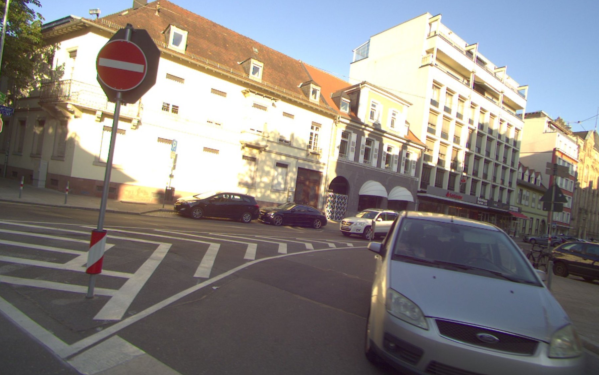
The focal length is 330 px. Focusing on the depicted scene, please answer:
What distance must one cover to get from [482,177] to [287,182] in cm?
3009

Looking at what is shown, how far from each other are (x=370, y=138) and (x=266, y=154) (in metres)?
10.8

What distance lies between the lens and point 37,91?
19759mm

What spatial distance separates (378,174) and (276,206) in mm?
11330

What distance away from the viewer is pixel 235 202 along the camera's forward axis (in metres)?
18.5

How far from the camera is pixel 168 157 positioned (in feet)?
64.3

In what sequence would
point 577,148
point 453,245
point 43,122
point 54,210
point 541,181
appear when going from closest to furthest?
point 453,245
point 54,210
point 43,122
point 541,181
point 577,148

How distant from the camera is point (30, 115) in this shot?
20069 millimetres

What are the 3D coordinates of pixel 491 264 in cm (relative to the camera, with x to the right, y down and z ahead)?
(217, 84, 362)

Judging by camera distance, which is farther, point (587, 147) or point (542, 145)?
point (587, 147)

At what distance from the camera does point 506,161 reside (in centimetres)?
4659

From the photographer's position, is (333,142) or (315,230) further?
(333,142)

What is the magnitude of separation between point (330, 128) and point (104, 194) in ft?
54.0

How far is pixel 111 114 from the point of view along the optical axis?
1707 centimetres

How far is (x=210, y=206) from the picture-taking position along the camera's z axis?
16308 millimetres

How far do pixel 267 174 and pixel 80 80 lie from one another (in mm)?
11774

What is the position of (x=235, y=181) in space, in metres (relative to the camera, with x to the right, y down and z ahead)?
(-4.24, -0.38, 21.93)

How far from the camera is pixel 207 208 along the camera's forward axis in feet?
53.5

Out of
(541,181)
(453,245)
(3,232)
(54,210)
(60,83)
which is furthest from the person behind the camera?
(541,181)

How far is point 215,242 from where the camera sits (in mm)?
9420

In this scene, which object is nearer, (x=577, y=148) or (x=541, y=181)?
(x=541, y=181)

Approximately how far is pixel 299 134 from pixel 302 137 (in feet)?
1.25

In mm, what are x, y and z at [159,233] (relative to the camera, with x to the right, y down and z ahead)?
(-4130, 1302, 9739)
